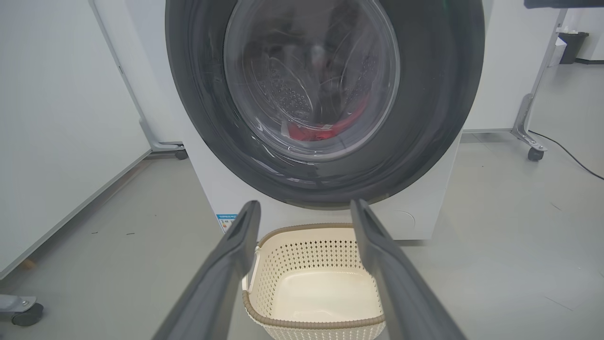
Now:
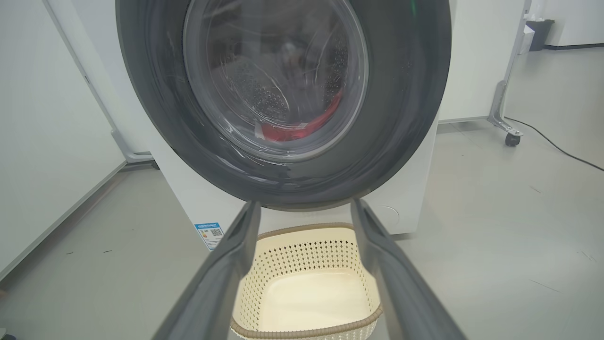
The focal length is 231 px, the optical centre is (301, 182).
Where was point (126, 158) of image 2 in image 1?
[151, 147]
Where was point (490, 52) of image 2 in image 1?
[519, 64]
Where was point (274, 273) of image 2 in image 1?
[288, 267]
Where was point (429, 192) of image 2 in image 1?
[445, 201]
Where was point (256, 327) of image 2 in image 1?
[270, 316]
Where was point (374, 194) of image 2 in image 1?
[391, 199]
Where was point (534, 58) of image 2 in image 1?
[564, 71]
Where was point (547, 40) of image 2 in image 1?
[579, 54]
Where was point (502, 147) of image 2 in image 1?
[524, 161]
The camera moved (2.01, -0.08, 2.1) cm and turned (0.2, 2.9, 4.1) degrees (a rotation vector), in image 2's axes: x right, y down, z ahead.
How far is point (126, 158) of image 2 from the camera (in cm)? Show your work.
In image 1: (151, 147)
Lens distortion: small
With the camera's turn undone = (151, 147) rotated by (-0.2, -2.9, -4.1) degrees = (132, 158)
Disparity in x = 132 - 126 = 6 px, too small to triangulate
Estimated depth: about 122.3 cm
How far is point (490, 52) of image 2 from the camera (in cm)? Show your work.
In image 1: (519, 64)
Lens distortion: too large to triangulate
Estimated depth: about 87.0 cm
